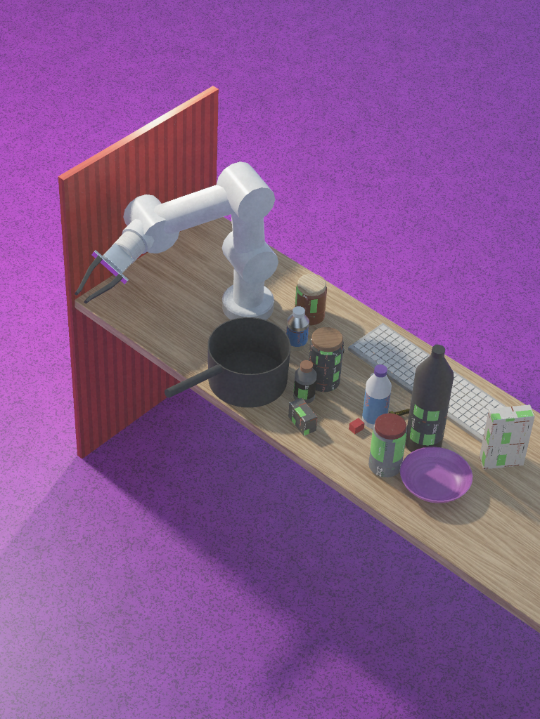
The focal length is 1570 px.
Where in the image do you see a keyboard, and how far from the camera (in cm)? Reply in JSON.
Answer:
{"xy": [402, 371], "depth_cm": 385.8}

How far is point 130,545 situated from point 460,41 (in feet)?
9.014

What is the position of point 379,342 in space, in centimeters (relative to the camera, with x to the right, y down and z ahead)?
(27.4, -4.3, 393.0)

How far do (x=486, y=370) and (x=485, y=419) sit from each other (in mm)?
1025

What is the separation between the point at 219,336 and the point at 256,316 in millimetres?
166

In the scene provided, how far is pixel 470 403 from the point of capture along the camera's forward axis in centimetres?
379.0

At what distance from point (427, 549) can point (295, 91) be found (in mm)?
2682

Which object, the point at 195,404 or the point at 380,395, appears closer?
the point at 380,395

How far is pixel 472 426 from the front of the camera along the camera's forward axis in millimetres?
3735

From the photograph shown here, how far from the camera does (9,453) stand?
4444 mm

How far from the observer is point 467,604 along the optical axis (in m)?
4.130

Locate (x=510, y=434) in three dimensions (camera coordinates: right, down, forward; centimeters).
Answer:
(55.2, 17.2, 358.7)

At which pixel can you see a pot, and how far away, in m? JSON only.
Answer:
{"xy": [244, 363], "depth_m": 3.875}

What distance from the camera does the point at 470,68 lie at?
5918 millimetres

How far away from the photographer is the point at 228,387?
12.268 ft

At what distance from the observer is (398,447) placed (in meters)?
3.559

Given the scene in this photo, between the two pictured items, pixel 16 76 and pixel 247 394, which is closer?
pixel 247 394

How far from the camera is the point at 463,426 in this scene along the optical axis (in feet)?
12.268

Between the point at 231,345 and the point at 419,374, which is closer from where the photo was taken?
the point at 419,374
